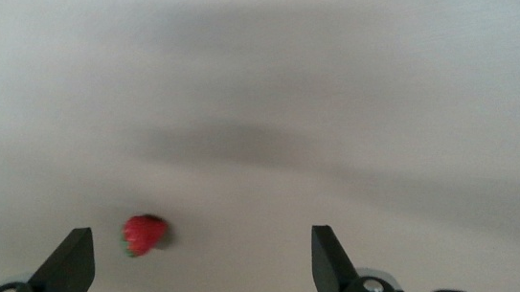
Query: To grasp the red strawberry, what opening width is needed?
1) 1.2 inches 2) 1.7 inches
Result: 1
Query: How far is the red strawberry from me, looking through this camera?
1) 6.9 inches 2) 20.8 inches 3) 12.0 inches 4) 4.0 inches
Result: 3
